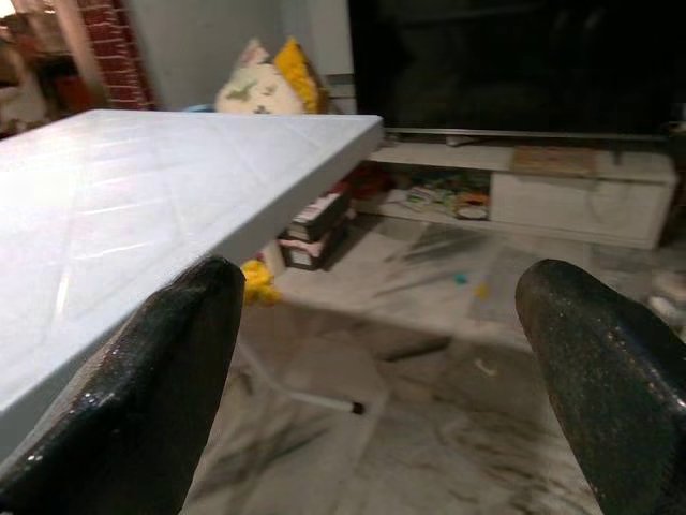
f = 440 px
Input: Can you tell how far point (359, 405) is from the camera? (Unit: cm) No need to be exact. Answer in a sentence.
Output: The camera sees point (359, 405) at a depth of 108 centimeters.
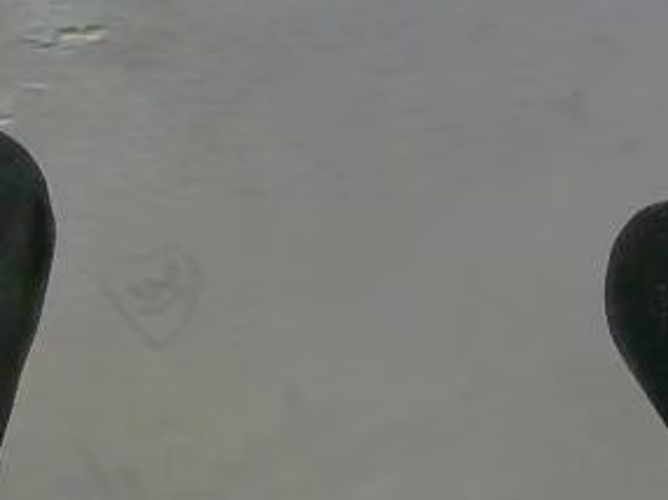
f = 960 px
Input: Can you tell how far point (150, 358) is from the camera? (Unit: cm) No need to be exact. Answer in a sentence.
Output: The camera sees point (150, 358) at a depth of 31 centimeters.
